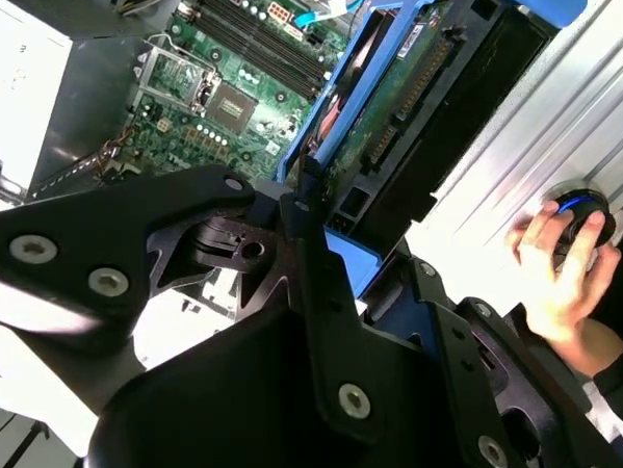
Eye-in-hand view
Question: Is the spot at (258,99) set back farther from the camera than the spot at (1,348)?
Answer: Yes.

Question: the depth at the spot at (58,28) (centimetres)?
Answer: Its depth is about 27.3 cm.

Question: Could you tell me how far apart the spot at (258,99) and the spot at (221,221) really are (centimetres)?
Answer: ~34.2 cm

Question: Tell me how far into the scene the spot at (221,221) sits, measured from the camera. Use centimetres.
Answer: I'd estimate 10.5 cm.

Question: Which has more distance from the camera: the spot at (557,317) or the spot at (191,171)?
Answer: the spot at (557,317)

